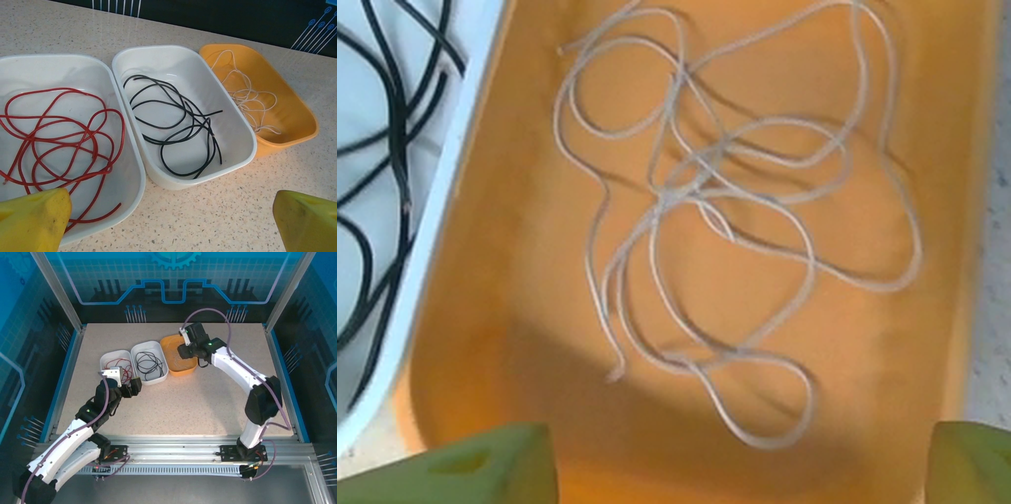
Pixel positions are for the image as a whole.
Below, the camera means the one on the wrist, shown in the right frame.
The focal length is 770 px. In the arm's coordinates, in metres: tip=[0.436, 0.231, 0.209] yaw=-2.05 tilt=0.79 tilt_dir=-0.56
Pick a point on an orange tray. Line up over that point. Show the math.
Orange tray: pixel (964, 190)
Going straight down, the gripper lands at: (698, 446)
Offset right in the picture ≈ 0.082 m
Offset up in the picture ≈ 0.076 m
Picture right, in the arm's axes = (cos(yaw), sin(yaw)) = (cos(-2.05), sin(-2.05)) = (-0.461, -0.887)
Picture up, in the arm's axes = (-sin(yaw), cos(yaw)) = (0.887, -0.461)
Move = offset right × picture right + offset up × picture up = 0.082 × (-0.461, -0.887) + 0.076 × (0.887, -0.461) = (0.030, -0.108) m
Target = tip + move = (0.436, 0.231) + (0.030, -0.108) = (0.466, 0.123) m
Length of the move = √(0.030² + (-0.108)²) = 0.112 m
Already lined up (within 0.02 m)? 0.112 ≥ 0.02, so no
